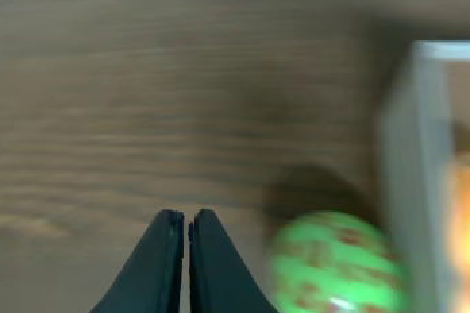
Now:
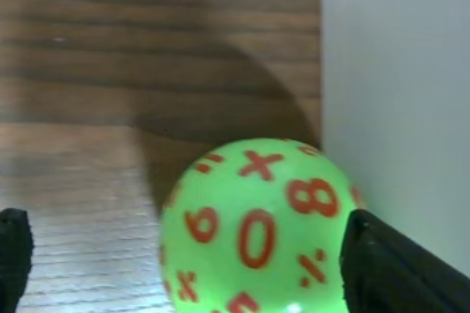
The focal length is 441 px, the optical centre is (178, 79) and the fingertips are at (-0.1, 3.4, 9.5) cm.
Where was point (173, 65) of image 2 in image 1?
[286, 174]
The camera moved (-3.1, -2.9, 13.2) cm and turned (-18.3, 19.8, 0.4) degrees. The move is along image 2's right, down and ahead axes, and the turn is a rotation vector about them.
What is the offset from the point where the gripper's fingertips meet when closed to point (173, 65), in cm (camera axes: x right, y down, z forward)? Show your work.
Match in image 1: (286, 174)
Lens distortion: small
Corrected for the turn = (286, 174) rotated by (18.3, -19.8, -0.4) degrees = (130, 29)
Shift in x = 130 - 173 = -43 px
Pixels from centre = 130 - 178 = -48 px
Depth = (focal length * move right - pixels from centre * move ahead) / shift = (441 * (-3.1) - (-48) * 13.2) / (-43) = (-1367.1 - (-633.6)) / (-43) = -733.5 / (-43) = 17.1 cm
Right of the camera = (x - centre x) * depth / focal length = (173 - 178) * 17.1 / 441 = -0.2 cm
Down from the camera = (y - centre y) * depth / focal length = (65 - 79) * 17.1 / 441 = -0.5 cm
Offset = (right, down, depth) - fingertips = (-0.2, -0.5, 17.1) - (-0.1, 3.4, 9.5) = (-0.1, -3.9, 7.6) cm
Between the fingers? no
